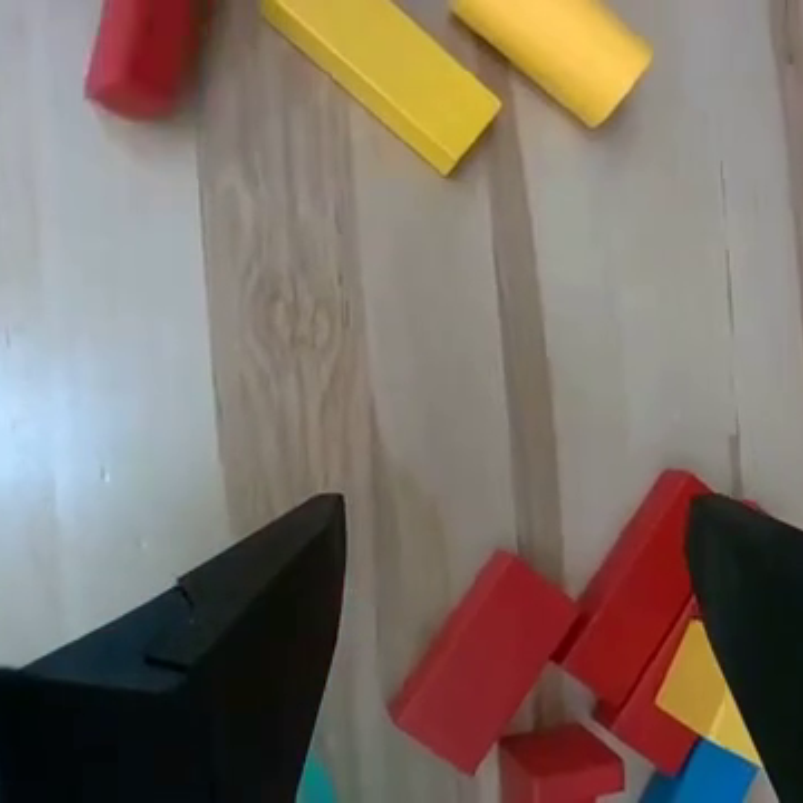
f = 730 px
I need the width of the red block at (467, 688). In cm, please.
Answer:
3.2
Work out how long the red block at (467, 688) is. In cm, please.
Answer:
5.9
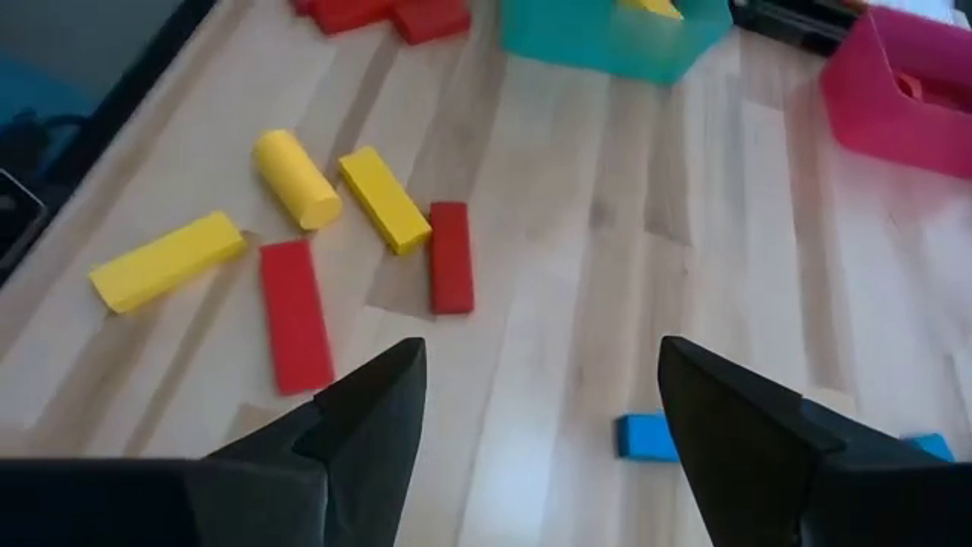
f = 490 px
I need the width of the yellow block at (167, 260). In cm, please.
Answer:
2.7
